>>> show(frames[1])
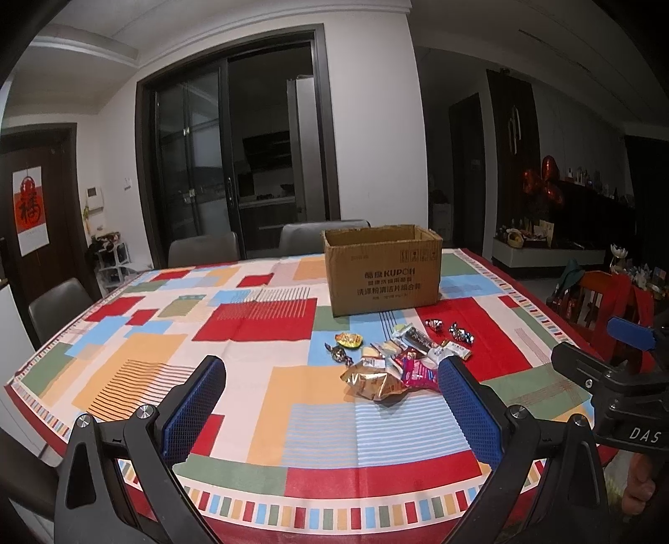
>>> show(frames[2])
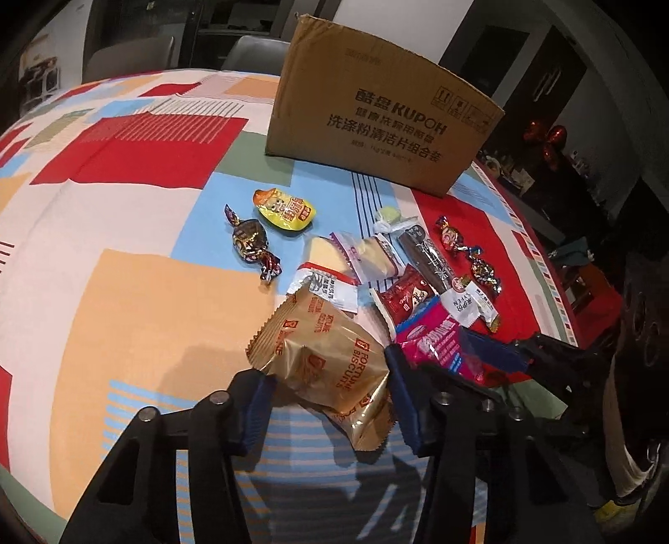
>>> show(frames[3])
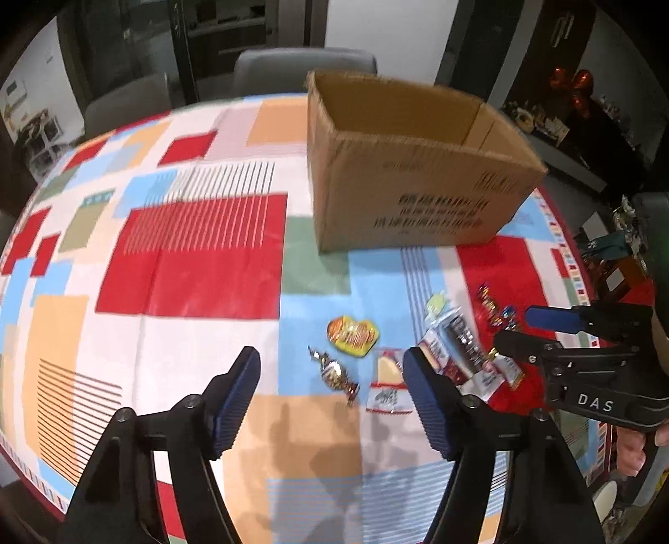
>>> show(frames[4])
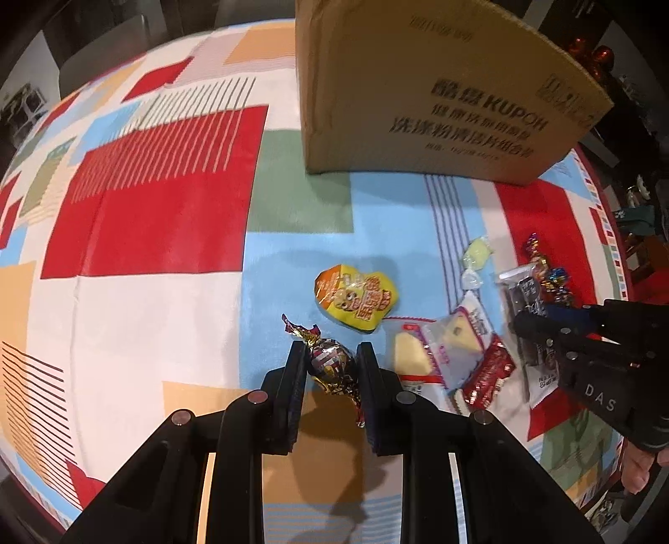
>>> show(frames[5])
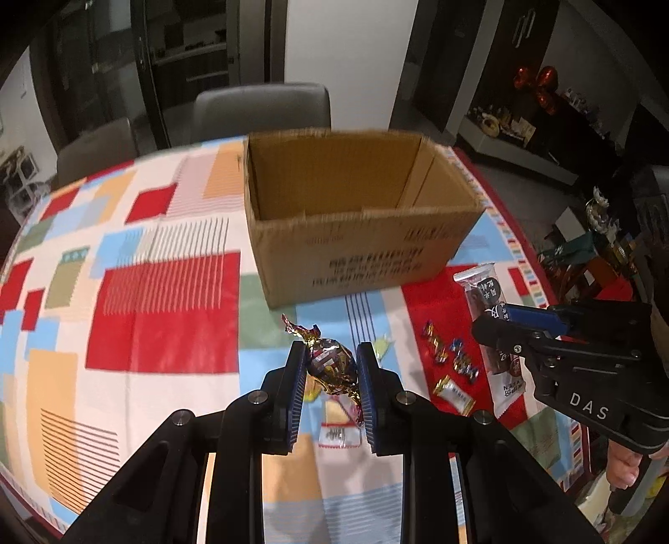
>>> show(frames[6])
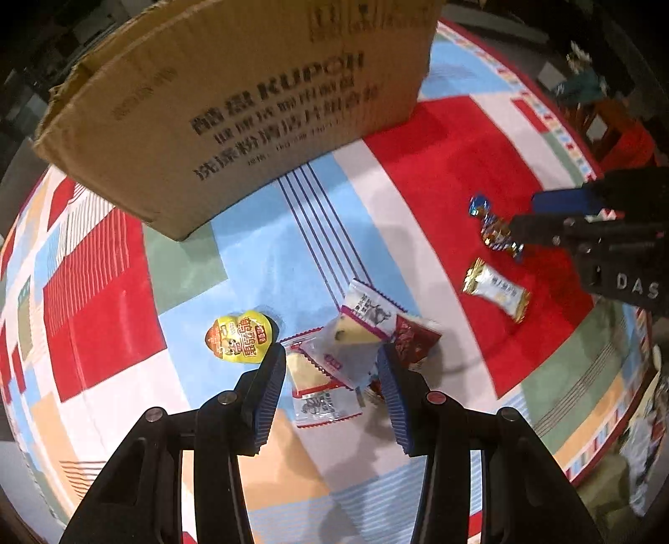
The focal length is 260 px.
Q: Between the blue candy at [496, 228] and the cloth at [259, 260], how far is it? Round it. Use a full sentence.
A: The cloth at [259, 260] and the blue candy at [496, 228] sit about 7 inches from each other.
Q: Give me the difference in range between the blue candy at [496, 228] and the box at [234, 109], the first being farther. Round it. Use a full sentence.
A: Behind the box at [234, 109], at a greater camera distance, sits the blue candy at [496, 228], by 2 inches.
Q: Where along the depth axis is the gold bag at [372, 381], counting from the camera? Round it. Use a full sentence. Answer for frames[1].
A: From where the picture was taken, the gold bag at [372, 381] is about 12 inches away.
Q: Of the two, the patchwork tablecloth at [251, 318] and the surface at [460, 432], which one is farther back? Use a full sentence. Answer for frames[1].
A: When the patchwork tablecloth at [251, 318] and the surface at [460, 432] are compared by camera distance, the farther is the patchwork tablecloth at [251, 318].
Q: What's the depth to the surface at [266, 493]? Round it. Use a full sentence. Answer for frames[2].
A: The z-distance from the camera to the surface at [266, 493] is 3 inches.
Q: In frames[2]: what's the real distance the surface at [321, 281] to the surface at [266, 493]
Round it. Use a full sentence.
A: The segment joining the surface at [321, 281] and the surface at [266, 493] has a length of 5 inches.
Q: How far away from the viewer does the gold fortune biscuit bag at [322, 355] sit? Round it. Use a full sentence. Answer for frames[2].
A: The image puts the gold fortune biscuit bag at [322, 355] at a depth of 4 inches.
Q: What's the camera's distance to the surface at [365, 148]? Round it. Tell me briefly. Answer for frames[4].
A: The depth of the surface at [365, 148] is 6 inches.
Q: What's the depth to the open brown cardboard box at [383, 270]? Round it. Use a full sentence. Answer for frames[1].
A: Along the camera's viewing axis, the open brown cardboard box at [383, 270] is 19 inches out.
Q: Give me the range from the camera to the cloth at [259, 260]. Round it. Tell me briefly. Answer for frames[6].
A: The depth at the cloth at [259, 260] is 7 inches.
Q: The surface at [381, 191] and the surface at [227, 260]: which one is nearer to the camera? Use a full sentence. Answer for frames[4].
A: Weighing the surface at [381, 191] against the surface at [227, 260] for camera distance, the nearer is the surface at [227, 260].
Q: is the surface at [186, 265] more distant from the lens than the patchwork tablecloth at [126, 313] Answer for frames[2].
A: Yes
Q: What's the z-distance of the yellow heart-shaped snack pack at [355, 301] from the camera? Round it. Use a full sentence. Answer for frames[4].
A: The yellow heart-shaped snack pack at [355, 301] has a depth from the camera of 6 inches.
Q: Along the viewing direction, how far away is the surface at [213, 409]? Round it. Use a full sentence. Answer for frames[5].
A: The surface at [213, 409] appears at a camera distance of 9 inches.
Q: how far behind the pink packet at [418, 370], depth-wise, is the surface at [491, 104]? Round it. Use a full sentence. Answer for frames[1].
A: Behind the pink packet at [418, 370], at a greater camera distance, sits the surface at [491, 104], by 58 inches.
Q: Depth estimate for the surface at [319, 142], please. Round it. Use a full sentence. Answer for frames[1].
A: The surface at [319, 142] lies at roughly 60 inches from the camera.
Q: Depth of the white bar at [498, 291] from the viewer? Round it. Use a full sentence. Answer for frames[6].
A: The white bar at [498, 291] lies at roughly 6 inches from the camera.
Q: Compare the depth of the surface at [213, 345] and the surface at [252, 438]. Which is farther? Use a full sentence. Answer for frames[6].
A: Of the surface at [213, 345] and the surface at [252, 438], the one sitting further away is the surface at [213, 345].
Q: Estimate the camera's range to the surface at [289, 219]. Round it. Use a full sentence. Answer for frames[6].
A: Seen from the camera, the surface at [289, 219] lies at a depth of 7 inches.
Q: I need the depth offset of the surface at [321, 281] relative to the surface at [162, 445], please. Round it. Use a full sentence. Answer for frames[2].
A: The range offset of the surface at [321, 281] beyond the surface at [162, 445] is 4 inches.
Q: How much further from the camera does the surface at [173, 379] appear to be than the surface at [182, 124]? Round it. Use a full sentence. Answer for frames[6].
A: With the surface at [182, 124] set to zero depth, the surface at [173, 379] sits at 3 inches.
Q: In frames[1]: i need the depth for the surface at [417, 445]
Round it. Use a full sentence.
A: The surface at [417, 445] appears at a camera distance of 10 inches.
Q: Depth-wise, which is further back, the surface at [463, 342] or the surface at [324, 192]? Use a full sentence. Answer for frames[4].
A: Looking at the surface at [463, 342] and the surface at [324, 192], the one further back is the surface at [324, 192].
